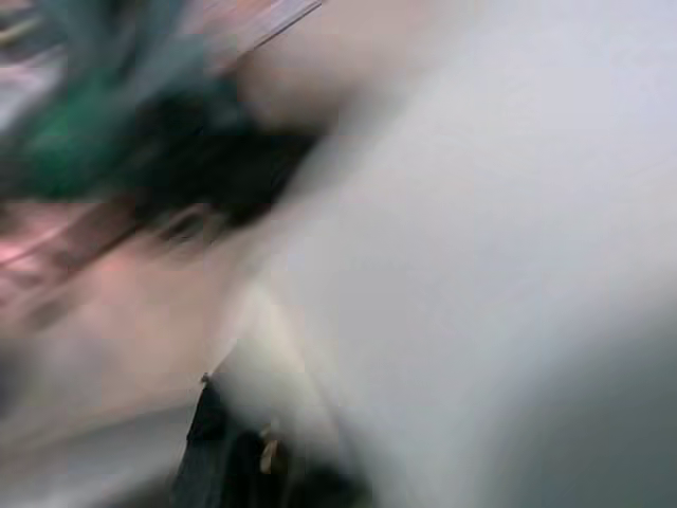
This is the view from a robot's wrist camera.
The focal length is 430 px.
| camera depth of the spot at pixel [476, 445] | 136 mm. |
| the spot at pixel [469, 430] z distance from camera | 139 mm. |
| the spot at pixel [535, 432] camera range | 142 mm. |
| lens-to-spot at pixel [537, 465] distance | 138 mm. |
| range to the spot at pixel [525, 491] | 130 mm. |
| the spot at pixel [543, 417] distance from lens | 156 mm. |
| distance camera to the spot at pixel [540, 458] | 141 mm. |
